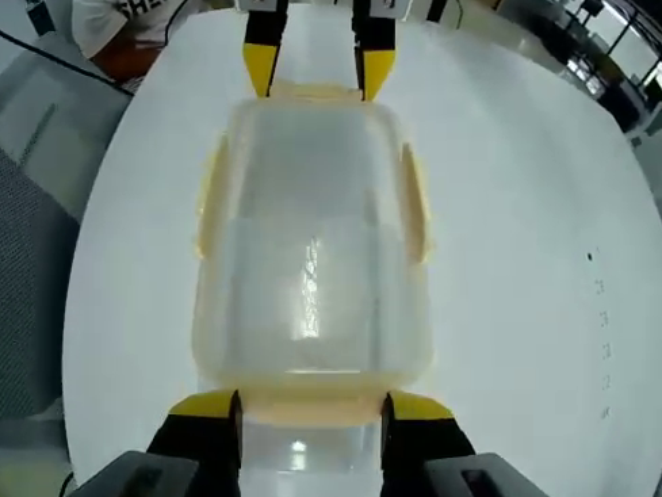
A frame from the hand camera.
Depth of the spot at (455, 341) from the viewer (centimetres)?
The spot at (455, 341) sits about 20.7 centimetres away.
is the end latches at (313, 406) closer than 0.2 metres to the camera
Yes
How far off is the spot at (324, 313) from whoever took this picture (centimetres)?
It's 16.8 centimetres away.
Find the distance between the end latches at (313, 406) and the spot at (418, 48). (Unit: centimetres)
Around 49.1 centimetres.
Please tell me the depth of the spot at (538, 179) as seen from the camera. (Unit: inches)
Estimated at 11.4 inches.
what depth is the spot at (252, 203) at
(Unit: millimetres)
192 millimetres or so.
